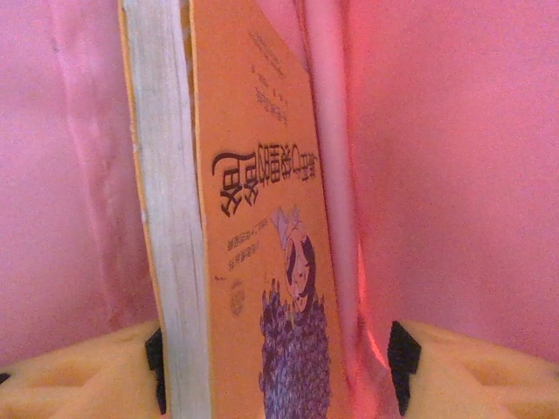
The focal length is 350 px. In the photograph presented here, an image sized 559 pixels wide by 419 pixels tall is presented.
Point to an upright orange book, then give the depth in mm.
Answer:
(262,219), 111 mm

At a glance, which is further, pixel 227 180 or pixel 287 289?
pixel 287 289

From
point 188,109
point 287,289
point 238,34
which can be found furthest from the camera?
point 287,289

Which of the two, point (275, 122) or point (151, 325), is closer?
point (151, 325)

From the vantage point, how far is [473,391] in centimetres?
5.8

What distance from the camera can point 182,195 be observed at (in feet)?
0.257

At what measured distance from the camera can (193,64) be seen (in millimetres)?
77

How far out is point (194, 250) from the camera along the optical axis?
79 mm

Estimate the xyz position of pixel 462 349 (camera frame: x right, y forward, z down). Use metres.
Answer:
(0.039, 0.073, 0.029)

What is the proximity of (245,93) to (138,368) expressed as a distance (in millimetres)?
79

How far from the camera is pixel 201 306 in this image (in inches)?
3.11

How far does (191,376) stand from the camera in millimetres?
78

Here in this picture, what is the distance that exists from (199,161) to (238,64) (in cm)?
4.1

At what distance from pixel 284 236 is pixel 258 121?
0.144 ft

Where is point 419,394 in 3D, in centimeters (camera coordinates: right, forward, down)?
(3.1, 7.6, 4.1)

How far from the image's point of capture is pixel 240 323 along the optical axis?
9.1 centimetres

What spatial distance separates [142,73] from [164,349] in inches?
2.52

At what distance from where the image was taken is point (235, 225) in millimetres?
92
